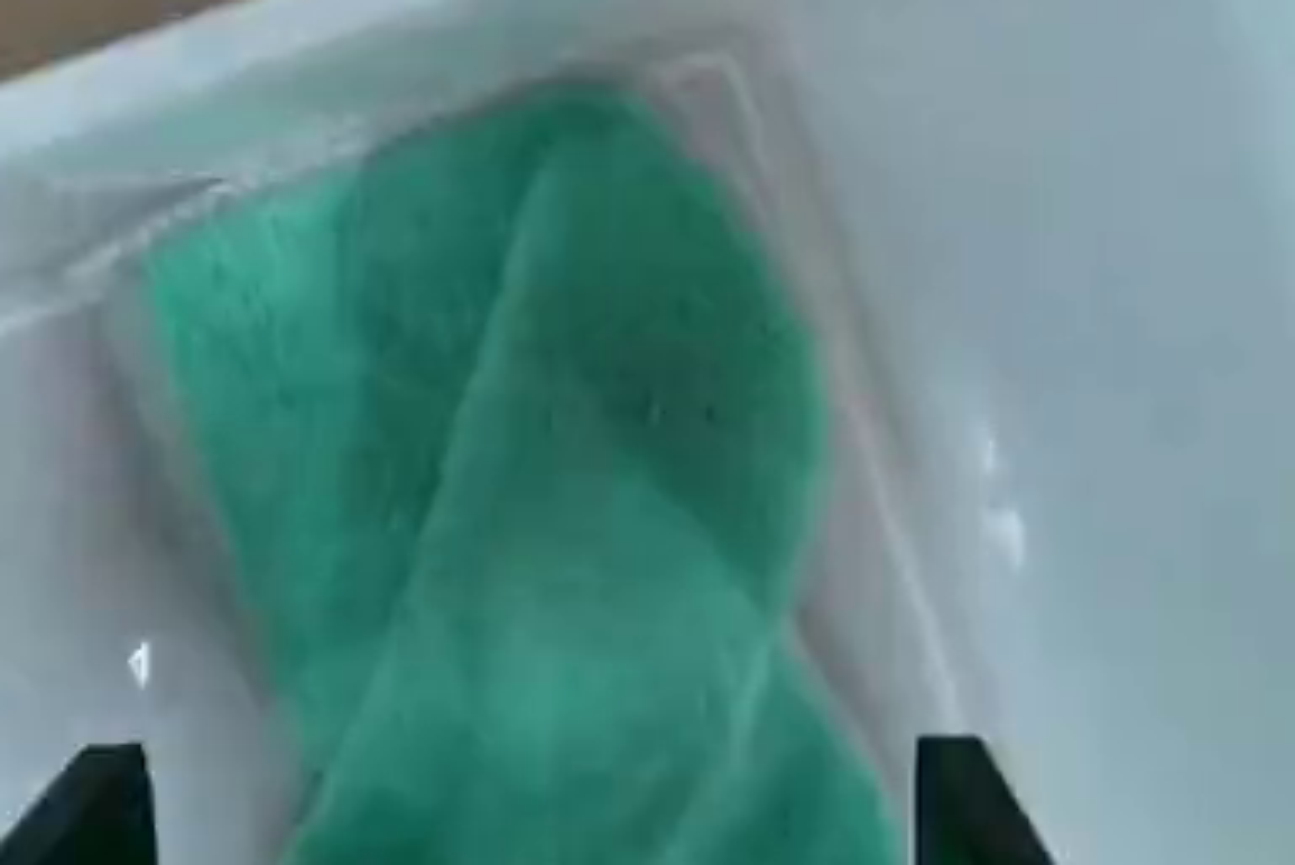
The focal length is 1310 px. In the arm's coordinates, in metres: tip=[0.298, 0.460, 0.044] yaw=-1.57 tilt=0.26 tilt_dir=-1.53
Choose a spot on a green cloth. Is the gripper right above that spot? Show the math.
Green cloth: pixel (496, 385)
Where the gripper would land: (523, 700)
Error right in the picture ≈ -0.001 m
Error up in the picture ≈ 0.040 m
Picture right, in the arm's axes = (cos(yaw), sin(yaw)) = (cos(-1.57), sin(-1.57)) = (0.001, -1.000)
Picture up, in the arm's axes = (-sin(yaw), cos(yaw)) = (1.000, 0.001)
Move = error right × picture right + error up × picture up = -0.001 × (0.001, -1.000) + 0.040 × (1.000, 0.001) = (0.040, 0.001) m
Target = tip + move = (0.298, 0.460) + (0.040, 0.001) = (0.338, 0.461) m
Distance to move = √(0.040² + 0.001²) = 0.040 m
Lined up (within 0.02 m)? 0.040 ≥ 0.02, so no
